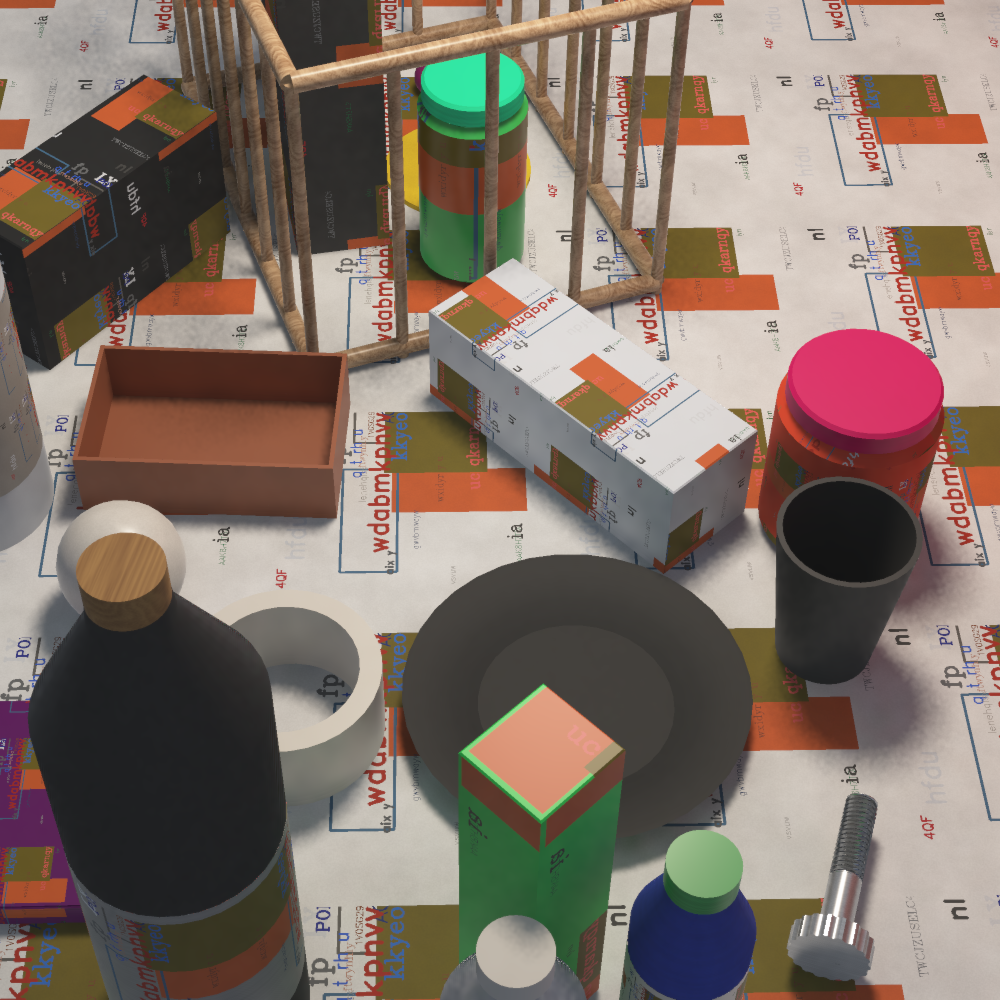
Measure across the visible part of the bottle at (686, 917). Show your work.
Actual span: about 5.0 cm
Opposite edges: (631, 910), (755, 926)
Apparent span = sqrt((755 - 631)^2 + (926 - 910)^2) = 125 px
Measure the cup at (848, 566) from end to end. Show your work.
Actual span: about 10.8 cm
Opposite edges: (847, 680), (850, 477)
Apparent span = sqrt((850 - 847)^2 + (680 - 477)^2) = 203 px
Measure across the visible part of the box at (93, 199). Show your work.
Actual span: about 11.2 cm
Opposite edges: (48, 140), (159, 285)
Apparent span = sqrt((159 - 48)^2 + (285 - 140)^2) = 183 px
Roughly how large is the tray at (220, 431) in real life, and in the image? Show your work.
Actual span: about 14.6 cm
Opposite edges: (80, 426), (346, 436)
Apparent span = sqrt((346 - 80)^2 + (436 - 426)^2) = 266 px
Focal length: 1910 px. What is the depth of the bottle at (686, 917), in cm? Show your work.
Depth = focal length * actual span / apparent span = 1910 * 5.0 / 125 = 76.4 cm
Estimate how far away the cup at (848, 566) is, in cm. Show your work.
Depth = focal length * actual span / apparent span = 1910 * 10.8 / 203 = 101.6 cm
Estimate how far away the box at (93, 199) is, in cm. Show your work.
Depth = focal length * actual span / apparent span = 1910 * 11.2 / 183 = 116.9 cm
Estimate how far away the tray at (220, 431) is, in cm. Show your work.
Depth = focal length * actual span / apparent span = 1910 * 14.6 / 266 = 104.8 cm
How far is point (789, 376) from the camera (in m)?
0.985
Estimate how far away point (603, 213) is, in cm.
122.5
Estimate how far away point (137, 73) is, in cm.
132.8
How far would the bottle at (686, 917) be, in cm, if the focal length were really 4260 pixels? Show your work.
Depth = focal length * actual span / apparent span = 4260 * 5.0 / 125 = 170.4 cm
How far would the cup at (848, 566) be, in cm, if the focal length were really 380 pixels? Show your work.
Depth = focal length * actual span / apparent span = 380 * 10.8 / 203 = 20.2 cm
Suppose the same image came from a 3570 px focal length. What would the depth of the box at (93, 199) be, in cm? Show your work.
Depth = focal length * actual span / apparent span = 3570 * 11.2 / 183 = 218.5 cm
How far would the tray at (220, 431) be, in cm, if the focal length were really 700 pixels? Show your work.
Depth = focal length * actual span / apparent span = 700 * 14.6 / 266 = 38.4 cm
